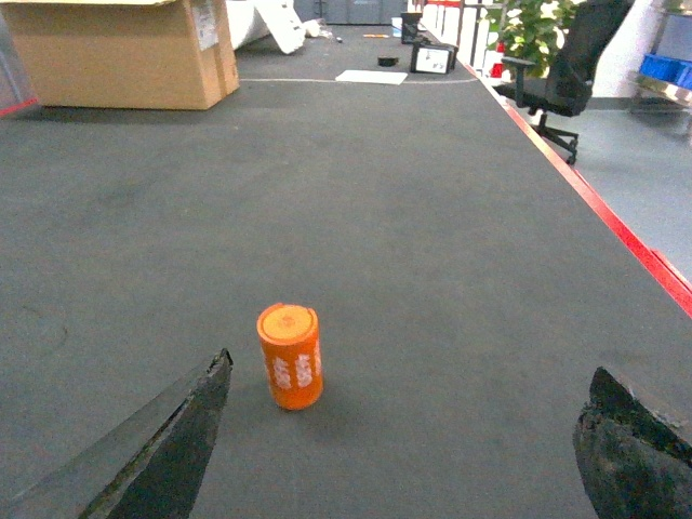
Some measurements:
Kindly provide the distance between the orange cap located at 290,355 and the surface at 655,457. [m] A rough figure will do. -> 0.27 m
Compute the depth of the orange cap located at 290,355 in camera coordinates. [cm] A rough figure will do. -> 32 cm
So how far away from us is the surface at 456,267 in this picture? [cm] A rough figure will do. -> 54 cm
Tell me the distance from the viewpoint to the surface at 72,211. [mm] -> 659 mm
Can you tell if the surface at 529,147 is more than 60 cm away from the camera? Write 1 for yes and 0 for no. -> 1
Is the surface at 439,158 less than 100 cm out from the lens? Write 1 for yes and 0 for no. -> 1
